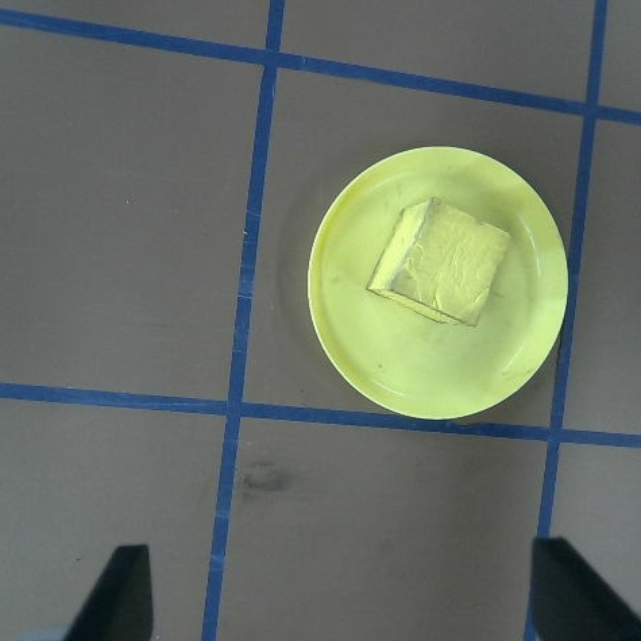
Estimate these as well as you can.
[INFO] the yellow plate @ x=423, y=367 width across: 0.184 metres
